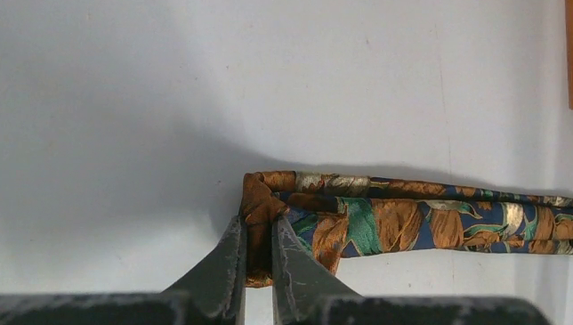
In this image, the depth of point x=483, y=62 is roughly 284 mm.
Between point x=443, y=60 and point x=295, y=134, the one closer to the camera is point x=295, y=134.
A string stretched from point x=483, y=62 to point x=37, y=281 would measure 298 mm.
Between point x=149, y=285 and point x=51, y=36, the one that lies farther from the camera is point x=149, y=285.
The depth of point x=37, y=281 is 114 mm.
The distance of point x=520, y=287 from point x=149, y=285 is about 367 mm.
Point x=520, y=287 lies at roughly 369 mm from the camera.
